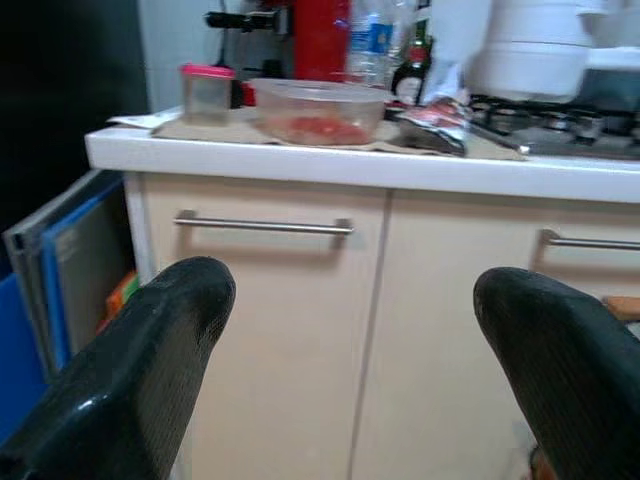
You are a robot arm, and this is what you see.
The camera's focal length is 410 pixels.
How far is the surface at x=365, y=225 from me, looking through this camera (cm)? 47.6
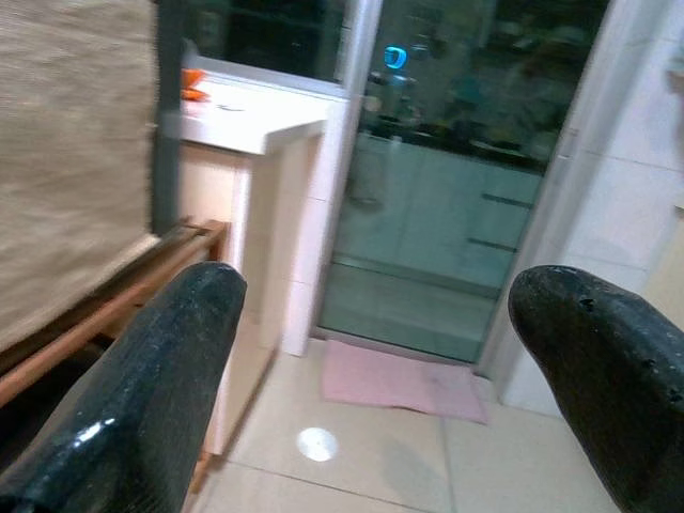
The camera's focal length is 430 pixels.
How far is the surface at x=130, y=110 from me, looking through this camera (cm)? 42.5
